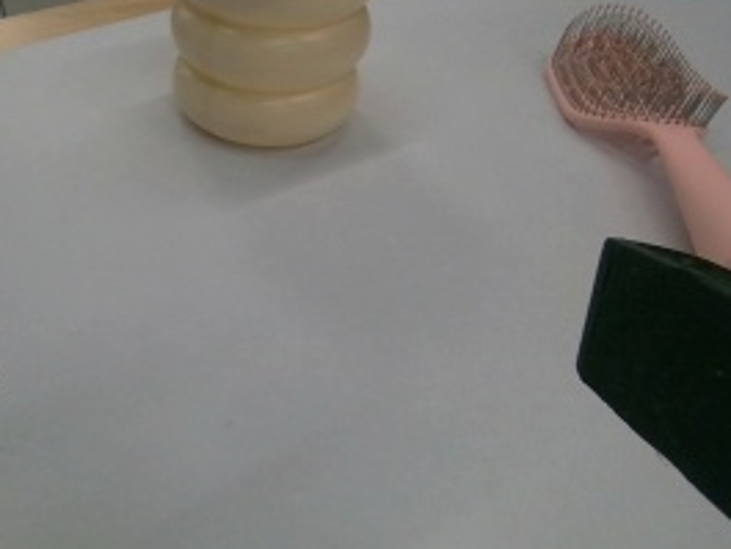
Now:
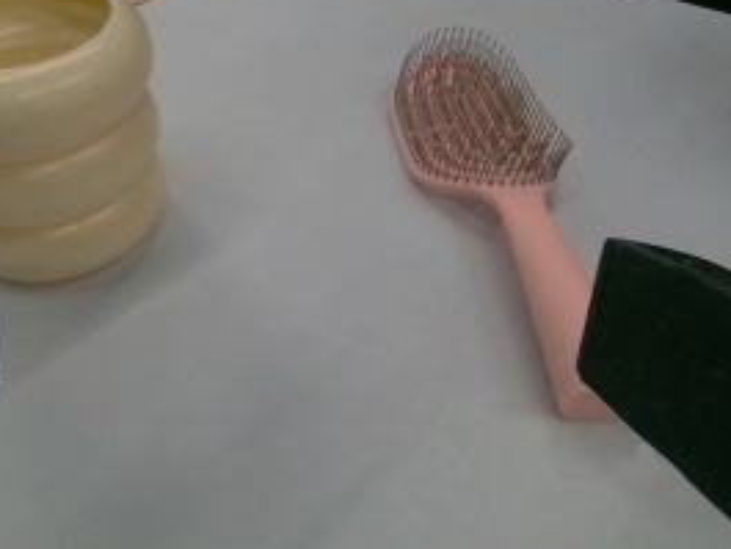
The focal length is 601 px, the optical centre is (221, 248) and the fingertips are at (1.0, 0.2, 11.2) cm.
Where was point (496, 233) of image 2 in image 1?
[648, 166]
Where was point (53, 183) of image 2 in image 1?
[283, 54]
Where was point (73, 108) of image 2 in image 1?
out of view
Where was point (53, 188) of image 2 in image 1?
[281, 59]
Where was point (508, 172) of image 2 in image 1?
[663, 116]
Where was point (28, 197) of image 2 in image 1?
[262, 60]
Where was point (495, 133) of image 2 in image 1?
[649, 89]
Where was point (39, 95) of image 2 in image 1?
out of view
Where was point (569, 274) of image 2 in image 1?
out of view
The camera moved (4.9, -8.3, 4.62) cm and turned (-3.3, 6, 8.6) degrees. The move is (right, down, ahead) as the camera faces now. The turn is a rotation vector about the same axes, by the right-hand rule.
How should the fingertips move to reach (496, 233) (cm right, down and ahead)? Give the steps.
Same point in image 1: (648, 166)
Lens distortion: small
Corrected for the turn = (648, 166) rotated by (3.3, -6, -8.6) degrees = (546, 82)
Shift in y = 82 - 233 = -151 px
Pixels from centre = 82 - 248 = -166 px
Depth = (focal length * move down - pixels from centre * move ahead) / shift = (601 * (-8.3) - (-166) * 4.62) / (-151) = (-4988.3 - (-766.92)) / (-151) = -4221.38 / (-151) = 28.0 cm
Right of the camera = (x - centre x) * depth / focal length = (496 - 221) * 28.0 / 601 = 12.8 cm
Down from the camera = (y - centre y) * depth / focal length = (233 - 248) * 28.0 / 601 = -0.7 cm
From the fingertips = (right, down, depth) - fingertips = (12.8, -0.7, 28.0) - (1.0, 0.2, 11.2) = (11.8, -0.9, 16.8) cm
Between the fingers? no
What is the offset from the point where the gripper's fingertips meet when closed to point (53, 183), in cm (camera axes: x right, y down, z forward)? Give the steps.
Same point in image 1: (283, 54)
Lens distortion: small
Corrected for the turn = (283, 54) rotated by (3.3, -6, -8.6) degrees = (188, 13)
Shift in y = 13 - 183 = -170 px
Pixels from centre = 13 - 248 = -235 px
Depth = (focal length * move down - pixels from centre * move ahead) / shift = (601 * (-8.3) - (-235) * 4.62) / (-170) = (-4988.3 - (-1085.7)) / (-170) = -3902.6 / (-170) = 23.0 cm
Right of the camera = (x - centre x) * depth / focal length = (53 - 221) * 23.0 / 601 = -6.4 cm
Down from the camera = (y - centre y) * depth / focal length = (183 - 248) * 23.0 / 601 = -2.5 cm
From the fingertips = (right, down, depth) - fingertips = (-6.4, -2.5, 23.0) - (1.0, 0.2, 11.2) = (-7.4, -2.7, 11.8) cm
Between the fingers? no
